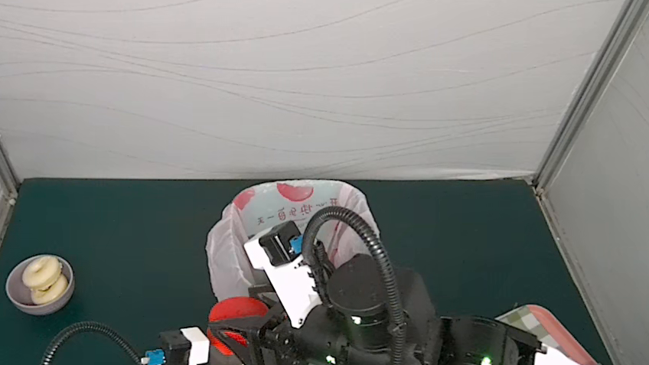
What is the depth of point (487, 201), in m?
1.227
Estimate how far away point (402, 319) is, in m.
0.409
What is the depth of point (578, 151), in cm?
116.6
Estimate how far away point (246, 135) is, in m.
1.193
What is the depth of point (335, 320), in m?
0.429
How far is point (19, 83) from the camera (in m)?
1.069
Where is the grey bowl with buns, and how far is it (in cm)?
(40, 285), 98.3 cm
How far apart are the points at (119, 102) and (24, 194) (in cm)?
31.1
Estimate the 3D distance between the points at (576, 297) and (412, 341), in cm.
79.5
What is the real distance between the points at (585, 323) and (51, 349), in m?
0.946
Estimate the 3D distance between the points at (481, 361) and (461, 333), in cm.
3.0
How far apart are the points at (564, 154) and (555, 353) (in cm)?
89.0
